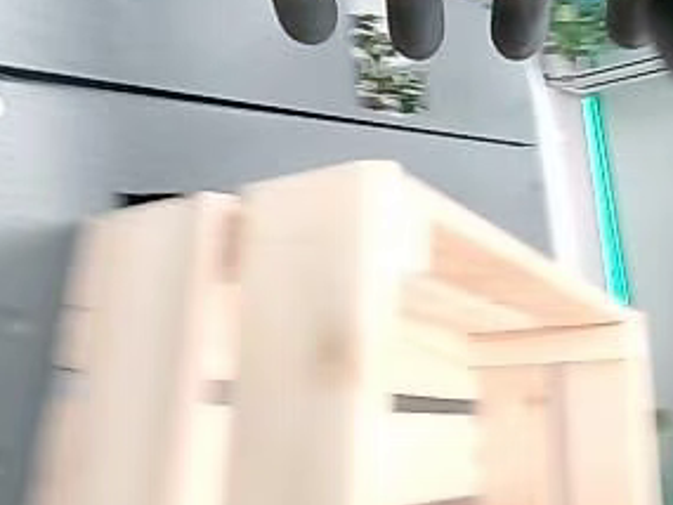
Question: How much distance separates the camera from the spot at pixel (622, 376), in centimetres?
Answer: 46.6

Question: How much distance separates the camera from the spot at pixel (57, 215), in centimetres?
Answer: 33.1

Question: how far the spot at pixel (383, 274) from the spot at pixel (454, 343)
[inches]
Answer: 10.1

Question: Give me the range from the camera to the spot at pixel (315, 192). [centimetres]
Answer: 27.0

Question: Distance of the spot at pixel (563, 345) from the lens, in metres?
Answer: 0.490

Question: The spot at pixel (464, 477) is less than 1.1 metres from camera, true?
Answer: Yes

